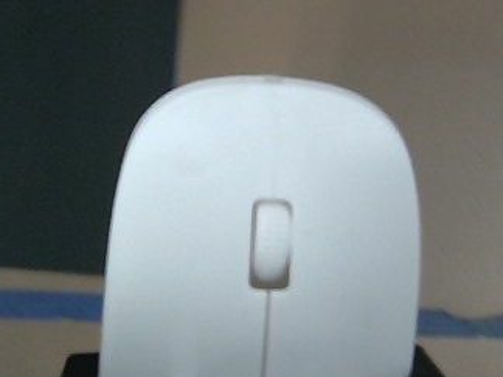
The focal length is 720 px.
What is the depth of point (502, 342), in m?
0.253
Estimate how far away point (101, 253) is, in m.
0.235
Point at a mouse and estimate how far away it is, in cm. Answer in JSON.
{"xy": [264, 244], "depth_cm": 12.9}
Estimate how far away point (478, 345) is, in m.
0.252
